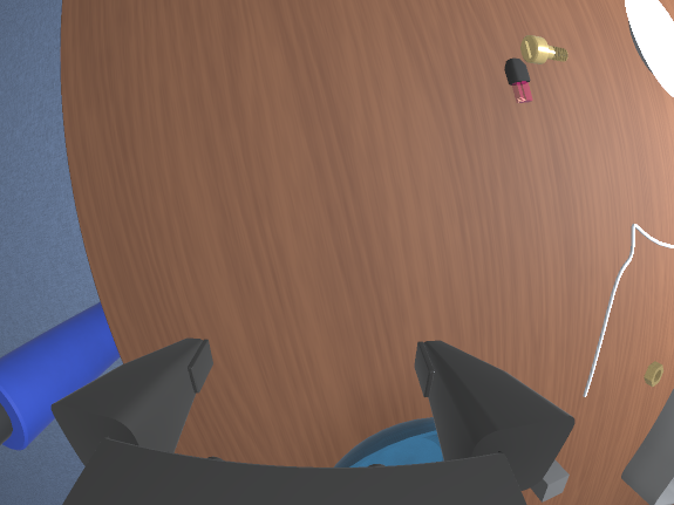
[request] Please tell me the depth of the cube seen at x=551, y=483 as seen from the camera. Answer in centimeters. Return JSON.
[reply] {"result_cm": 24.6}
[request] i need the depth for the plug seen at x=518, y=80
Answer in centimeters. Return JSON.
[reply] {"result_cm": 20.4}
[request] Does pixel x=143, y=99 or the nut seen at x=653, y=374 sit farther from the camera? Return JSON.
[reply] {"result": "nut seen at x=653, y=374"}
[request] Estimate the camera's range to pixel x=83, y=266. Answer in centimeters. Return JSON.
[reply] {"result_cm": 91.9}
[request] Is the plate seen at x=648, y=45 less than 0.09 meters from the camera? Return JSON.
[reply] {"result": false}
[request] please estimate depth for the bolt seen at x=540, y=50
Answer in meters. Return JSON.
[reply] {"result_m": 0.194}
